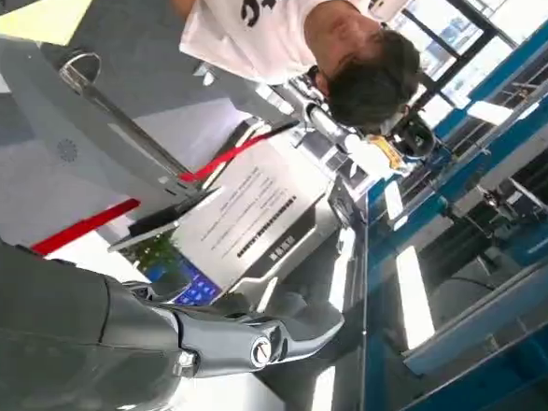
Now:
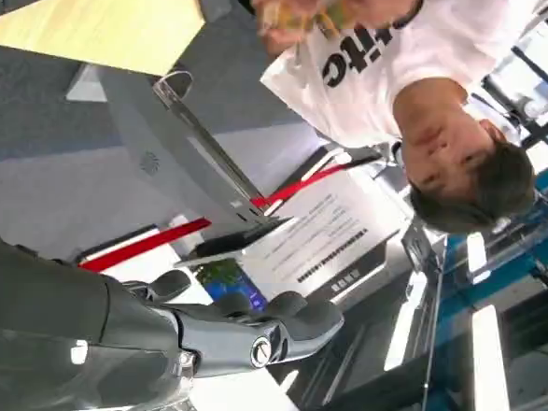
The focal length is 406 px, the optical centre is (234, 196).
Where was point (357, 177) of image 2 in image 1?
[279, 147]
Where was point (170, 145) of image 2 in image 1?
[86, 129]
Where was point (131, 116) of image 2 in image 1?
[39, 103]
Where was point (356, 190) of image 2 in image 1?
[280, 160]
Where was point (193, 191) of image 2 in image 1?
[119, 174]
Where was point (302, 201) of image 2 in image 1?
[230, 174]
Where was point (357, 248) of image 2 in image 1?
[288, 215]
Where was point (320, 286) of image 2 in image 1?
[259, 257]
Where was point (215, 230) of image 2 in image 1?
[145, 208]
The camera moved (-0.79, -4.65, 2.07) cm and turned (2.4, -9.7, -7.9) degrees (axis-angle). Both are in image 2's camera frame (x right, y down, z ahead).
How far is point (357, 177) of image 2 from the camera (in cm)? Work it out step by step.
Match in image 1: (279, 147)
Lens distortion: small
Without the rotation = (279, 147) rotated by (-2.4, 9.7, 7.9) degrees = (356, 174)
Shift in y = 174 - 177 = -3 px, too small to triangulate
Estimated depth ≈ 783.5 cm
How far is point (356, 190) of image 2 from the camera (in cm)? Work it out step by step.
Match in image 1: (280, 160)
Lens distortion: small
Without the rotation = (280, 160) rotated by (-2.4, 9.7, 7.9) degrees = (355, 188)
Shift in y = 188 - 190 = -2 px, too small to triangulate
Estimated depth ≈ 786.5 cm
